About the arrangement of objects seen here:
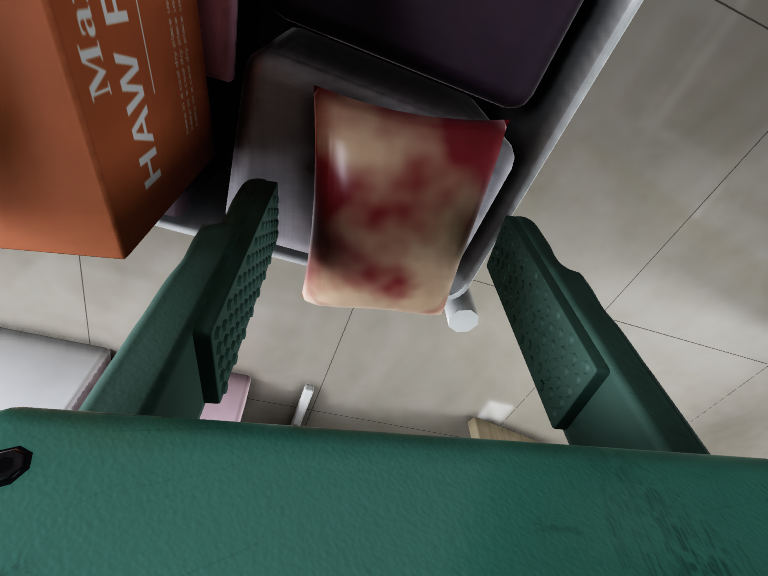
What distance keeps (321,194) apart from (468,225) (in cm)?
4.8

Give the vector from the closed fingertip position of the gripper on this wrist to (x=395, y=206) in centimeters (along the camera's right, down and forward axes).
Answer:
(0.1, 0.0, -2.4)

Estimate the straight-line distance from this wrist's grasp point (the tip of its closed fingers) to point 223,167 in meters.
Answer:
0.125

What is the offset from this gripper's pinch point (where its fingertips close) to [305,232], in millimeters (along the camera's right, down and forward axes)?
(-33, 2, 15)

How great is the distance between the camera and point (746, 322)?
1.171 meters

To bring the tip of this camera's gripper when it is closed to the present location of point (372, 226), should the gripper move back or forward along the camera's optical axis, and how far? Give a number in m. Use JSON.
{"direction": "back", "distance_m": 0.021}

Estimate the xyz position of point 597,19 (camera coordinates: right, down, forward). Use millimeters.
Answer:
(75, -94, 141)

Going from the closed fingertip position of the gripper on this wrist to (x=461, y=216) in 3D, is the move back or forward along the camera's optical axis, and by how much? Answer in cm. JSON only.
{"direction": "back", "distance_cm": 2.1}

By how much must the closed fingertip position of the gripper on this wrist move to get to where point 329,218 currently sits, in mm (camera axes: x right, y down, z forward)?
(-19, 3, -20)

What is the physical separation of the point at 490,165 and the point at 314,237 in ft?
0.199

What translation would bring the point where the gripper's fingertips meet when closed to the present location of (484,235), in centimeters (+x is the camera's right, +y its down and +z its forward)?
(4.4, 0.0, 3.9)

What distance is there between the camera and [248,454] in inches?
1.73

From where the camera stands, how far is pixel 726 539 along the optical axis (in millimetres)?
46

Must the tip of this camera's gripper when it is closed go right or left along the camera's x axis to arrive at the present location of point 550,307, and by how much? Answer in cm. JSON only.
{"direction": "right", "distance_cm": 4.1}

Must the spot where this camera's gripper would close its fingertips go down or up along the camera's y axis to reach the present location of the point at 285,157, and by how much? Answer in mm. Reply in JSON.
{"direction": "up", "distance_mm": 22}

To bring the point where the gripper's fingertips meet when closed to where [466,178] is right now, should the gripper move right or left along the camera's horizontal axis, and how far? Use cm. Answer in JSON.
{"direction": "right", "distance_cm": 2.2}

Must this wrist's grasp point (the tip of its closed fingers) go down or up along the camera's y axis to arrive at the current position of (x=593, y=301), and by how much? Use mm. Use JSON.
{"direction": "down", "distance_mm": 28}

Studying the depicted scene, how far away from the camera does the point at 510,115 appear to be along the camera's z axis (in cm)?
18.9

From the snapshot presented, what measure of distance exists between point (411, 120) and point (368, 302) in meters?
0.063

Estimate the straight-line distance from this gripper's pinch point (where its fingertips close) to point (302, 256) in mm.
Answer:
55
